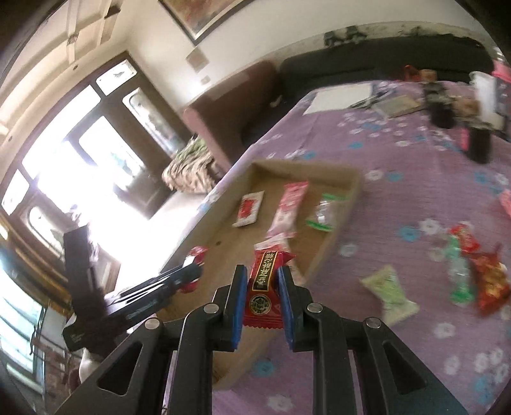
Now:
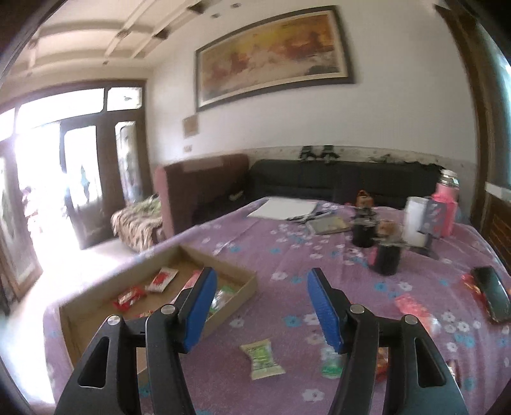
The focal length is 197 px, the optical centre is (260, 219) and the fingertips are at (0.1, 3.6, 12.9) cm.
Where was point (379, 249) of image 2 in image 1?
[470, 132]
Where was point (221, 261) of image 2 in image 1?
[310, 164]
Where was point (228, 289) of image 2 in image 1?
[330, 196]
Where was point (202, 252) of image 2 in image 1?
[283, 162]
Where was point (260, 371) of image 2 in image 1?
[392, 312]
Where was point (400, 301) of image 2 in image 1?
[504, 199]
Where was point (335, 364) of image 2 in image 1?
[464, 287]
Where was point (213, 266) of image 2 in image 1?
[303, 172]
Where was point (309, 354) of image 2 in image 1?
[437, 276]
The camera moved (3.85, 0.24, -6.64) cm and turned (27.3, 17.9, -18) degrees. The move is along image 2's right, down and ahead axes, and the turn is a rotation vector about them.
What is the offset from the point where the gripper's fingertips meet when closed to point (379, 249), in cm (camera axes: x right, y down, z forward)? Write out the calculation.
Same point in image 1: (470, 132)
Lens distortion: too large to triangulate
Estimated depth: about 29.6 cm
Right of the camera: about 20.8 cm
Down from the camera: about 5.2 cm
From the fingertips = (right, down, depth) - fingertips = (20.8, 5.2, 29.6) - (0.1, 3.6, 12.9) = (20.7, 1.6, 16.7) cm
Between the fingers? no
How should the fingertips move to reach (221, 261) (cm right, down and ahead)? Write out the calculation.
Same point in image 1: (310, 164)
Lens distortion: too large to triangulate
Estimated depth: about 32.4 cm
Right of the camera: about -6.6 cm
Down from the camera: about 7.1 cm
From the fingertips = (right, down, depth) - fingertips = (-6.6, 7.1, 32.4) - (0.1, 3.6, 12.9) = (-6.7, 3.5, 19.5) cm
Between the fingers? no
